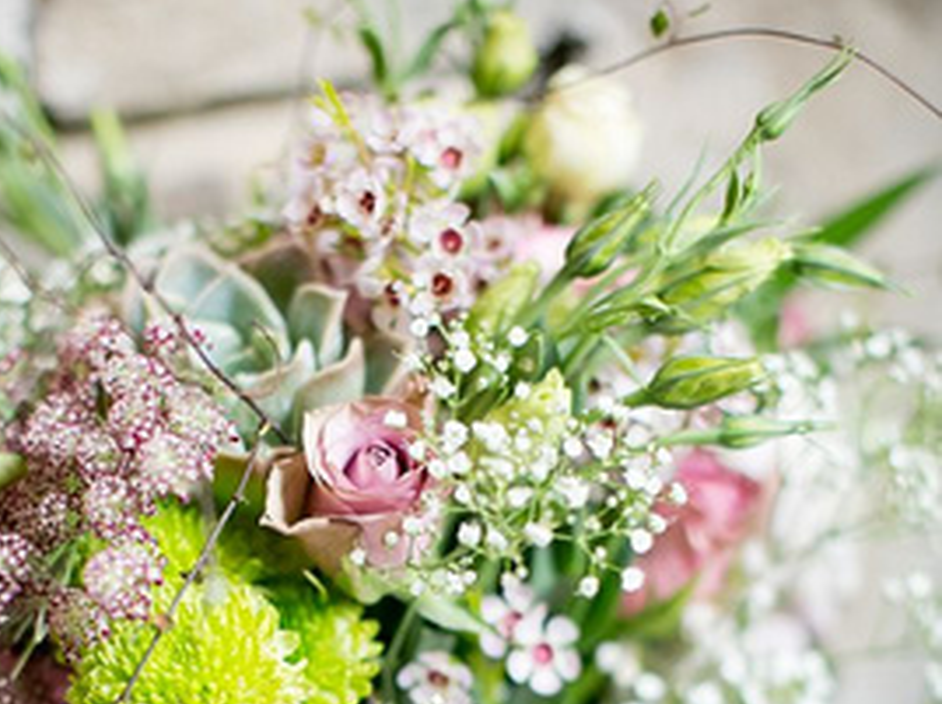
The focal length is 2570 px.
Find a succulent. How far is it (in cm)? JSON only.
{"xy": [267, 330], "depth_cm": 69.9}
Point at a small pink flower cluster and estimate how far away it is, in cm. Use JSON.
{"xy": [92, 485], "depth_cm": 66.9}
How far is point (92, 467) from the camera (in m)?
0.671
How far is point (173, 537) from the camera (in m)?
0.683
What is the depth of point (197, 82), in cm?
93.9
